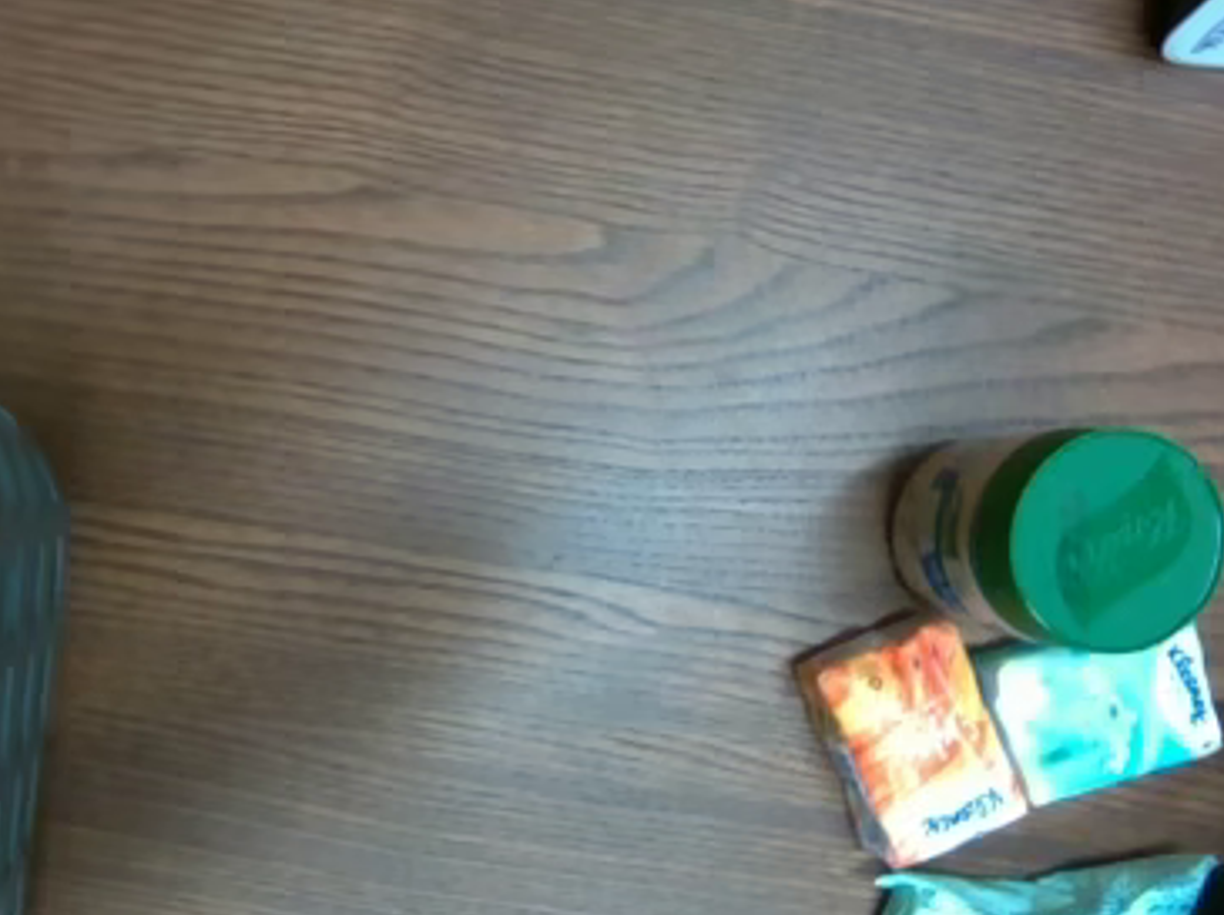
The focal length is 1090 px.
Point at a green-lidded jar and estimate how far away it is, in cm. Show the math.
Position in the image: (1061, 527)
Endpoints: (1059, 430), (1059, 641)
Span in pixels = 641 − 430 = 211 px
Real span ≈ 6.1 cm
Distance from the camera = focal length × real span ÷ span in pixels = 1090 × 6.1 ÷ 211 = 31.5 cm
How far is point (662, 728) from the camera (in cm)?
39.1
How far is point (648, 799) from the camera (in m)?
0.392
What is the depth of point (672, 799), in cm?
39.3
